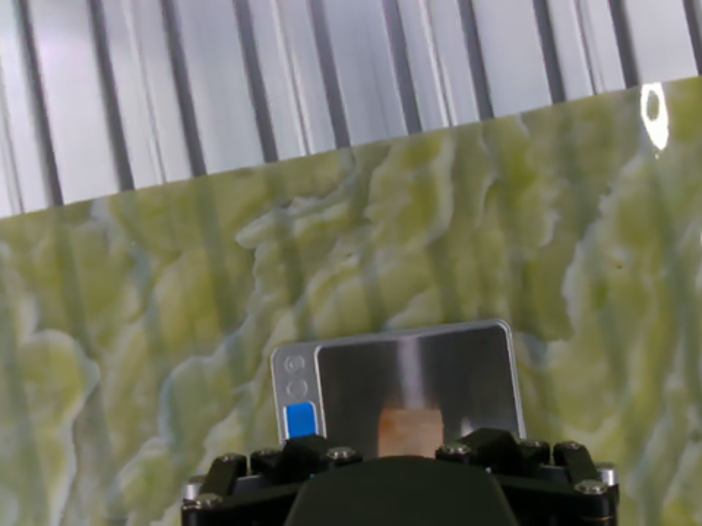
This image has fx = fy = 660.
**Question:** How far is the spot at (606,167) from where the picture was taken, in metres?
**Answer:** 0.344

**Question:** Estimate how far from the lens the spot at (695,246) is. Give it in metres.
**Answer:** 0.338

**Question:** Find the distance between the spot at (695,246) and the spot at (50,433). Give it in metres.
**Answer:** 0.358

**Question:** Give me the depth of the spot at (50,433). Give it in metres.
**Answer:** 0.368

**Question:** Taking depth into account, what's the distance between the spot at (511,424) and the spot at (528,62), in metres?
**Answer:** 0.193

